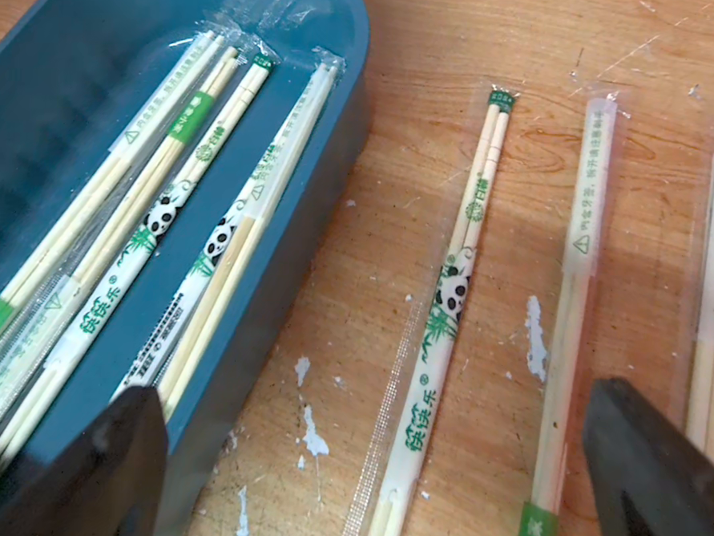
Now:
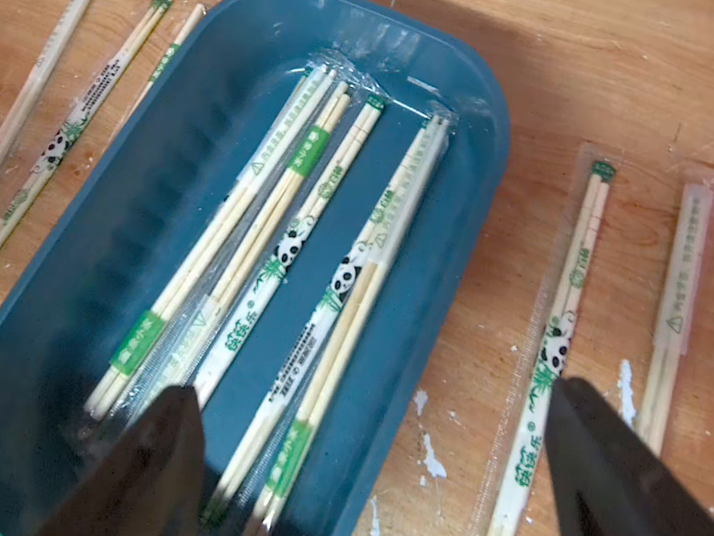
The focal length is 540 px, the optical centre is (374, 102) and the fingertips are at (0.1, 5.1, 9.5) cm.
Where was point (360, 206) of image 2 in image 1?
[242, 165]
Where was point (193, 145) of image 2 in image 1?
[62, 118]
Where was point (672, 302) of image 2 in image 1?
[578, 222]
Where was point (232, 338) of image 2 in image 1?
[90, 318]
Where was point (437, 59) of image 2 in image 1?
out of view
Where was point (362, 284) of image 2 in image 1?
[236, 243]
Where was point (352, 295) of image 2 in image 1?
[226, 257]
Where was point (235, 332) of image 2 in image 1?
[93, 312]
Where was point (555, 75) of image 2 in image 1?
[451, 18]
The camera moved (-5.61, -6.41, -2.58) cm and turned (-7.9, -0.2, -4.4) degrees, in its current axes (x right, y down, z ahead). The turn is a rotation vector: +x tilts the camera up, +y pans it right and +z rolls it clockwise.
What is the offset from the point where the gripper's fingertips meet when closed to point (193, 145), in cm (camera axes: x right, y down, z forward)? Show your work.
Same point in image 1: (62, 118)
Lens distortion: small
Corrected for the turn = (62, 118) rotated by (7.9, 0.2, 4.4) degrees = (64, 19)
Shift in x = 64 - 193 = -129 px
Pixels from centre = 64 - 374 = -310 px
Depth = (focal length * move right - pixels from centre * move ahead) / shift = (540 * (-5.61) - (-310) * (-2.58)) / (-129) = (-3029.4 - 799.8) / (-129) = -3829.2 / (-129) = 29.7 cm
Right of the camera ≈ -10.0 cm
Down from the camera ≈ 2.2 cm
From the fingertips = (right, down, depth) - fingertips = (-10.0, 2.2, 29.7) - (0.1, 5.1, 9.5) = (-10.1, -2.9, 20.2) cm
Would the fingertips close on that exact spot? no
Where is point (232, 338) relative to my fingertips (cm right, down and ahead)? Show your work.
Same point in image 1: (90, 318)
Lens distortion: small
Corrected for the turn = (90, 318) rotated by (7.9, 0.2, 4.4) degrees = (92, 214)
Shift in x = 92 - 232 = -140 px
Pixels from centre = 92 - 374 = -282 px
Depth = (focal length * move right - pixels from centre * move ahead) / shift = (540 * (-5.61) - (-282) * (-2.58)) / (-140) = (-3029.4 - 727.56) / (-140) = -3756.96 / (-140) = 26.8 cm
Right of the camera ≈ -7.1 cm
Down from the camera ≈ 10.9 cm
From the fingertips = (right, down, depth) - fingertips = (-7.1, 10.9, 26.8) - (0.1, 5.1, 9.5) = (-7.2, 5.8, 17.3) cm
Would the fingertips close on that exact spot? no
